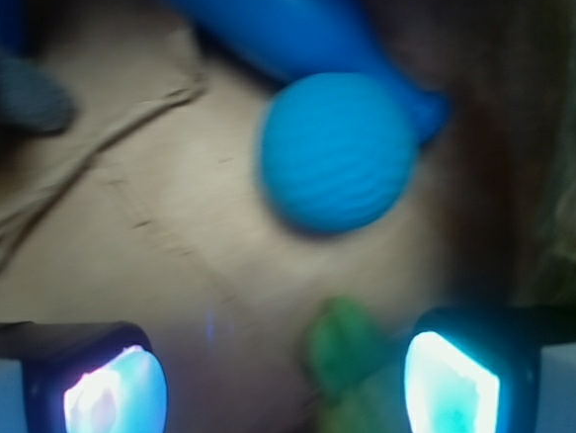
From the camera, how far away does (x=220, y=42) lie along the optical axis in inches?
4.12

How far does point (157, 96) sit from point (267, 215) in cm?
5.2

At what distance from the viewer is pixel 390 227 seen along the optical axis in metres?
0.107

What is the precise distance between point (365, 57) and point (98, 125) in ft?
0.272

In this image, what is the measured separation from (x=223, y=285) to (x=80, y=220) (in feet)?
0.164

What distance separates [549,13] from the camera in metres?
0.067

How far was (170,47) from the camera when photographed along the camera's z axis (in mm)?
103

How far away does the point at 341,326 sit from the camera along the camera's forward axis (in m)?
0.086

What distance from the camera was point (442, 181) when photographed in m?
0.109

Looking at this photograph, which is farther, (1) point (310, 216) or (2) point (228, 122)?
(2) point (228, 122)

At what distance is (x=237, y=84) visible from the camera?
10.5 cm

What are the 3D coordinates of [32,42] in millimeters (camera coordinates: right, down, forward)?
(-87, -60, 99)

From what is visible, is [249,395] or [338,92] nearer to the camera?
[338,92]

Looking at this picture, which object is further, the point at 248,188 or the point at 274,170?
the point at 248,188

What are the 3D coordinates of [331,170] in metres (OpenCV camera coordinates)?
(0.010, -0.010, 0.075)

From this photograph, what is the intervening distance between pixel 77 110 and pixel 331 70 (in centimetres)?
8.0

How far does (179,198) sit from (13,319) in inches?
2.70

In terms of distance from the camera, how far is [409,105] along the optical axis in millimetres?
92

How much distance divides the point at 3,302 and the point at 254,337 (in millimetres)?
84

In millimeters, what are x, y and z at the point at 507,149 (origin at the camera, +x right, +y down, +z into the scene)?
(67, -20, 100)

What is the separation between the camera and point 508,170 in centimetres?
10.3
